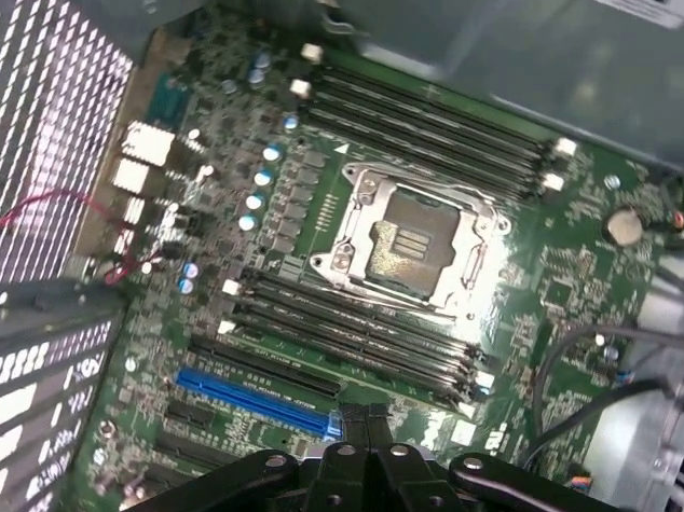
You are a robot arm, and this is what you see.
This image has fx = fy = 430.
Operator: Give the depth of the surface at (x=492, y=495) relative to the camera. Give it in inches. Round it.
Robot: Close to 4 inches.
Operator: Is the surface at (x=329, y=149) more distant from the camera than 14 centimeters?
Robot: Yes
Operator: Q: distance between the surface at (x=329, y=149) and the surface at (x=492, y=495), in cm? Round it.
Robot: roughly 20 centimeters
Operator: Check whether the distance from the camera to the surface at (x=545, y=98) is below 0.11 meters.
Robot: No
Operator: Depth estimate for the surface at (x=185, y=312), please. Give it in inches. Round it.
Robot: Close to 10 inches.
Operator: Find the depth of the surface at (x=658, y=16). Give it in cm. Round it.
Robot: Somewhere near 14 centimeters.
